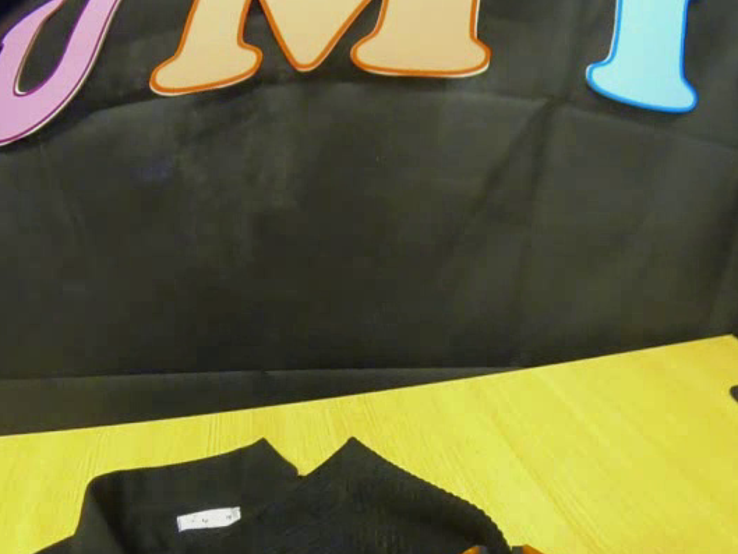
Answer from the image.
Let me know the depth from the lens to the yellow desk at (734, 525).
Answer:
0.183 metres
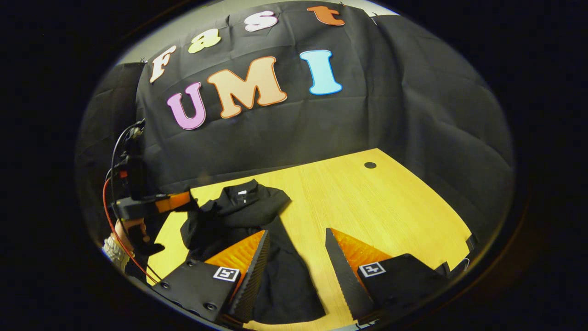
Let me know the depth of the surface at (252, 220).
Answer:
0.386 metres
